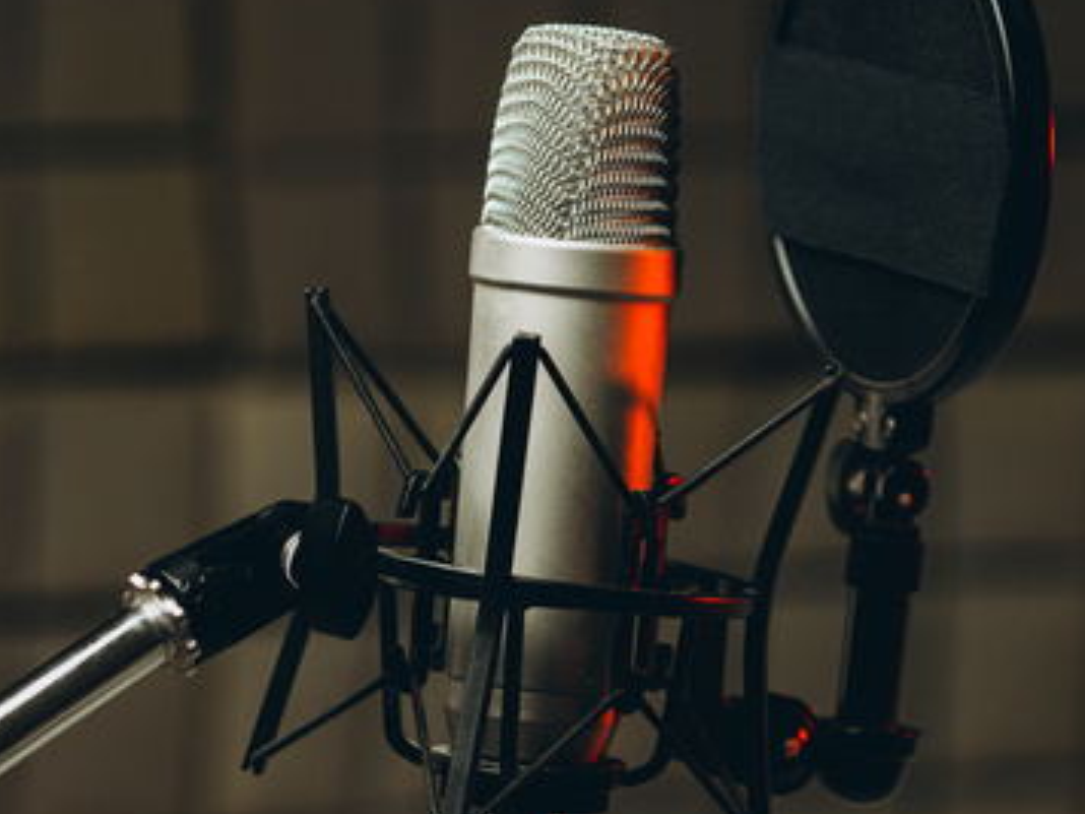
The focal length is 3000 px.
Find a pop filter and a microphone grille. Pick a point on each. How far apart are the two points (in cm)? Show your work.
Pop filter: at (906, 141), depth ≈ 75.6 cm
Microphone grille: at (586, 138), depth ≈ 73.7 cm
Offset across the image ≈ 8.1 cm
Depth offset = 75.6 − 73.7 = 1.9 cm
Distance = √(offset across the image² + depth offset²) = √(8.1² + 1.9²) = 8.3 cm
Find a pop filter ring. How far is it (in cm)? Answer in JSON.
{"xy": [1022, 141], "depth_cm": 71.4}
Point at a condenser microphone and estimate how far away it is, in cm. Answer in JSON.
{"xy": [611, 373], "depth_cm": 71.0}
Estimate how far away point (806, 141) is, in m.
0.81
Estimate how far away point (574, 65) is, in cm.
74.9
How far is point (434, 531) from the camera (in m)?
0.72
